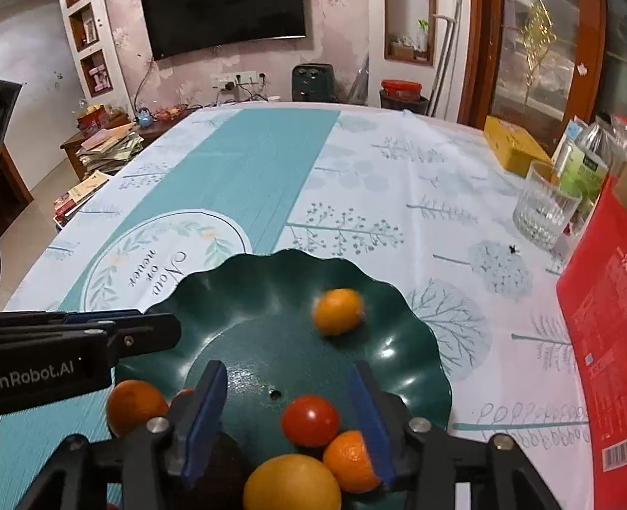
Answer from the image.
Prompt: Roughly how far is the spot at pixel [337, 424] from the spot at pixel [104, 460] in the actual scene, in centimeters?
Response: Roughly 13.0 cm.

Prompt: I need the depth offset of the spot at pixel [448, 312] relative to the spot at pixel [236, 381], please. (in centimeters)
Response: Approximately 4.6 cm.

Prompt: Estimate the real-world distance between the spot at pixel [316, 125] and the spot at pixel [207, 433]. (in centimeters)
Response: The distance is about 54.9 cm.

Prompt: what is distance between the spot at pixel [448, 312] and the spot at pixel [236, 381]
(in centimeters)
Response: Roughly 18.7 cm in a straight line.

Prompt: The spot at pixel [316, 125] closer than the spot at pixel [492, 96]?
Response: Yes

Prompt: Estimate depth: the spot at pixel [104, 460]. (in centimeters)
Response: The depth is 5.0 cm.

Prompt: Which is closer to the camera if you compare the spot at pixel [337, 424] and the spot at pixel [207, 433]?
Response: Pretty sure it's the spot at pixel [207, 433].

